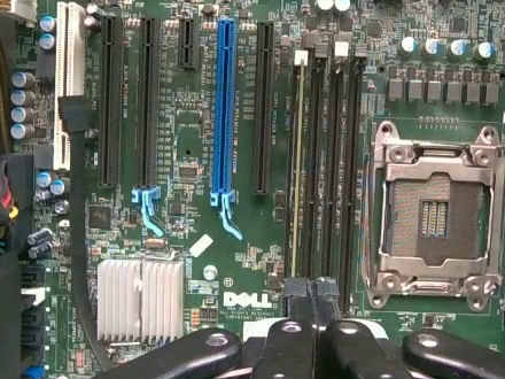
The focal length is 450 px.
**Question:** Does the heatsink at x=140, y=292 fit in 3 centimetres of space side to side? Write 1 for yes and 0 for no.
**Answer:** 0

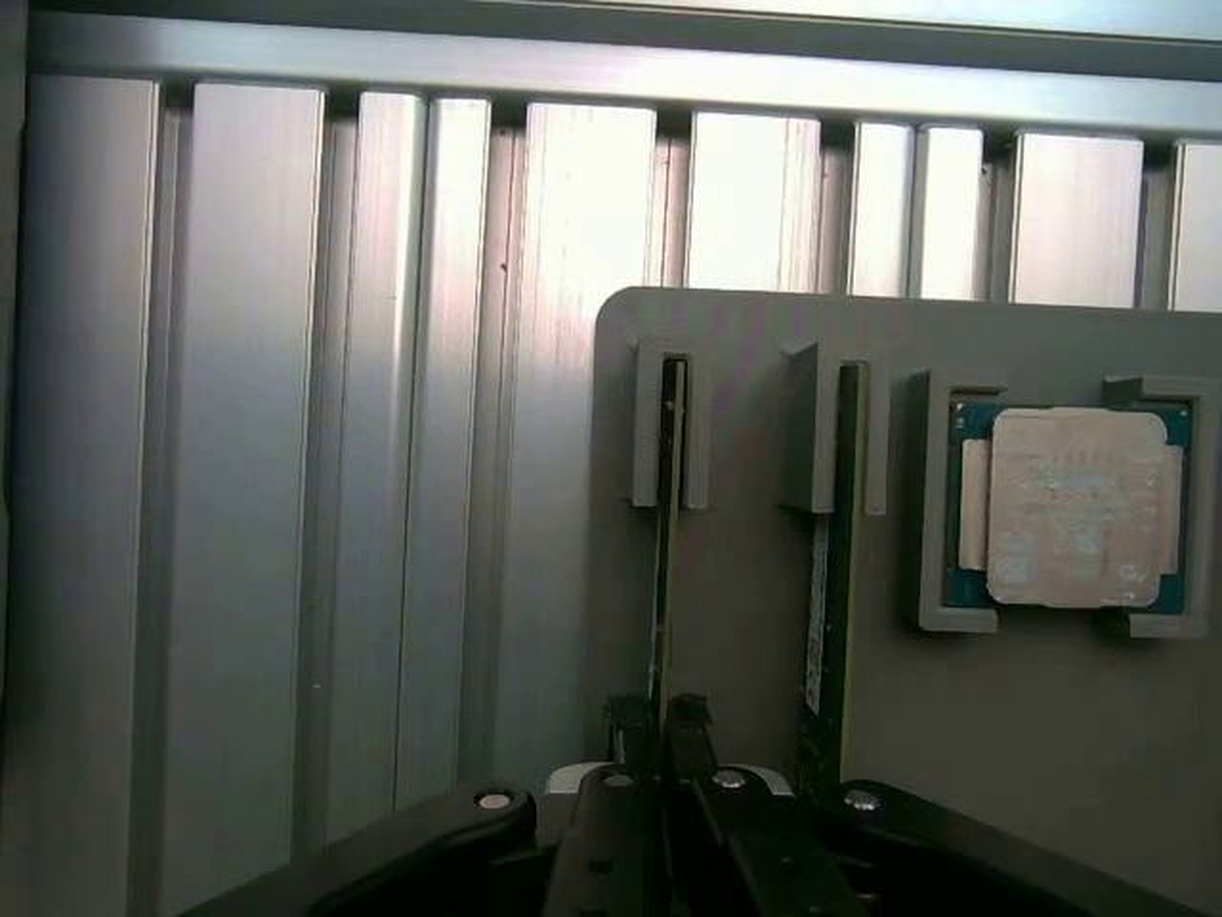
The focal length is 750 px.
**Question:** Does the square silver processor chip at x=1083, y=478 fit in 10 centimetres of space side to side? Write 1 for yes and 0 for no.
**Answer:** 1

